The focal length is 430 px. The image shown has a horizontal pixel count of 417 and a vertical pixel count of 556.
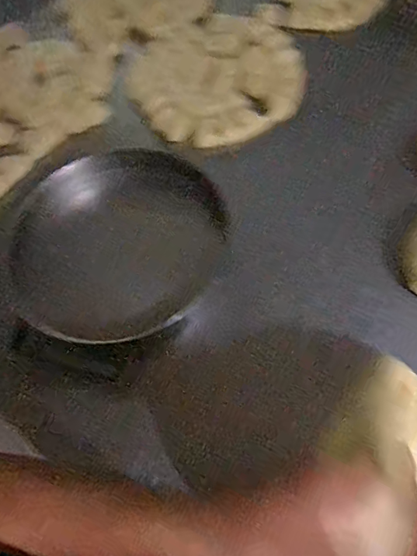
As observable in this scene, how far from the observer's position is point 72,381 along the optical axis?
0.536 m

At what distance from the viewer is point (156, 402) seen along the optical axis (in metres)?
0.546

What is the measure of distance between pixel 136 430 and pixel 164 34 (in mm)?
743

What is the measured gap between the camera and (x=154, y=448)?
1.724ft

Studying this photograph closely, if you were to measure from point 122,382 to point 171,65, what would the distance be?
59.4 cm

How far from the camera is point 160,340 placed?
564 mm

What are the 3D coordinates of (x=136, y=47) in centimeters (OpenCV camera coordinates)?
(-13.8, -44.6, 82.5)

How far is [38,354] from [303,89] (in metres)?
0.597

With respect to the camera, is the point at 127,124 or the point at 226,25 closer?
the point at 127,124

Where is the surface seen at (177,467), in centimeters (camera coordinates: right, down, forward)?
(-3.8, 23.0, 51.9)

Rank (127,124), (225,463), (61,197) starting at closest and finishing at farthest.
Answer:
(225,463) → (61,197) → (127,124)

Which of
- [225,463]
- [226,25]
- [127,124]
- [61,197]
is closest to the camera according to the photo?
[225,463]

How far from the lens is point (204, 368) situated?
558mm

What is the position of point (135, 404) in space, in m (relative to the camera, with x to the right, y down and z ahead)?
(-0.093, 0.161, 0.543)

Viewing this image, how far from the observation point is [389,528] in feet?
0.959

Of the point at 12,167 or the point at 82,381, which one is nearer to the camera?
the point at 82,381

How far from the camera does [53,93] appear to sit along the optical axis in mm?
774

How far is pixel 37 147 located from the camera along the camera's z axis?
0.741 meters

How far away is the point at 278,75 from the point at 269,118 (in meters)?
0.097

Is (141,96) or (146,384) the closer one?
(146,384)

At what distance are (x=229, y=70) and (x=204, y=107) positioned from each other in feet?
0.321

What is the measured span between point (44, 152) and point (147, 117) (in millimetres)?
189

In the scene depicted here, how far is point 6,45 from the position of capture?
84.2 centimetres
